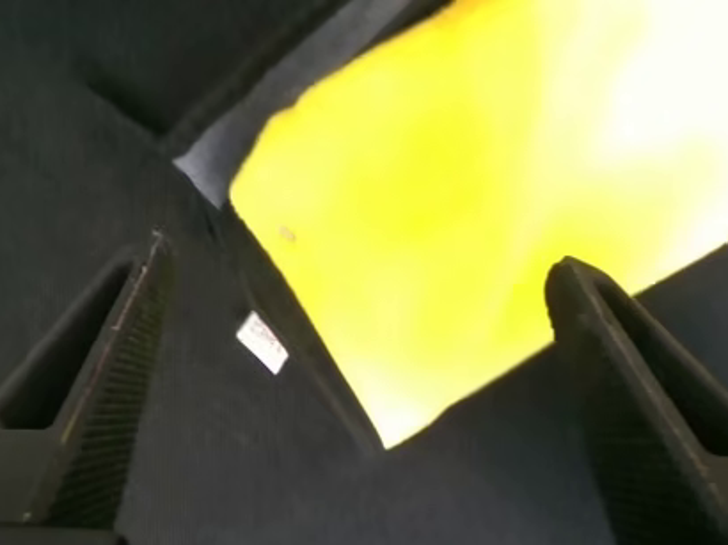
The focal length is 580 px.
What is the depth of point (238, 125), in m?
0.207
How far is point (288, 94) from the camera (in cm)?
20.3
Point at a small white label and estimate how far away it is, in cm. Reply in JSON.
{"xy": [261, 341], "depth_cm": 23.7}
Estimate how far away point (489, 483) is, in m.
0.256
